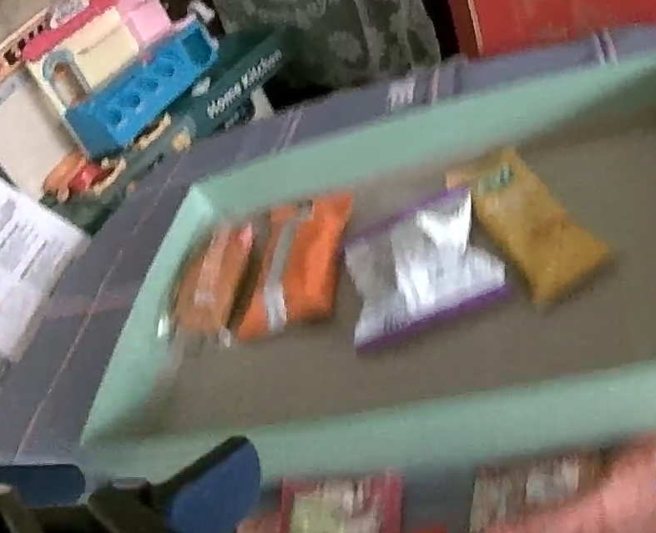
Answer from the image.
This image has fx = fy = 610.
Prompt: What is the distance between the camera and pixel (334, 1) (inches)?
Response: 40.9 in

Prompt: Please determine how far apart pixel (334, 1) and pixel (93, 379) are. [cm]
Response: 81.5 cm

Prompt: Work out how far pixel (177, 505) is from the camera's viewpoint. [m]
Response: 0.096 m

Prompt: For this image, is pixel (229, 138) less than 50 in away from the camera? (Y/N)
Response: Y

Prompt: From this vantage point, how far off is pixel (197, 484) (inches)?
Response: 4.1 in

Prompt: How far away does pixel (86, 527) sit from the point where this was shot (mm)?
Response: 78 mm

